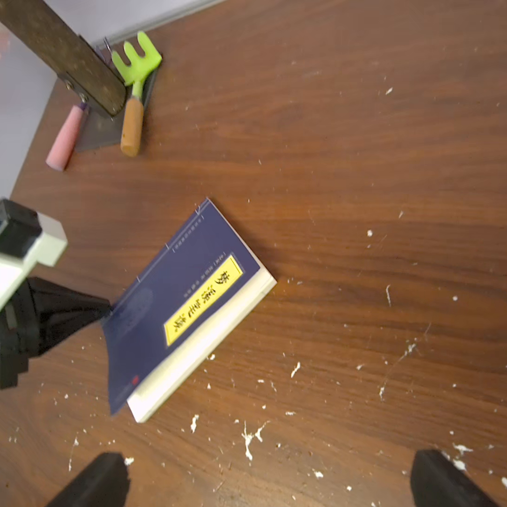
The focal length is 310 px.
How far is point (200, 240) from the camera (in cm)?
34.2
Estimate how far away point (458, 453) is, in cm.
19.8
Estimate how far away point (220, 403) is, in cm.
28.0
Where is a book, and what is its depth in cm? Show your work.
Location: (185, 290)
Edges: (108, 383), (243, 239)
Apparent span = √((243 − 108)² + (383 − 239)²) = 197 px
Physical span ≈ 20.9 cm
Depth = focal length × physical span / apparent span = 310 × 20.9 / 197 = 32.9 cm
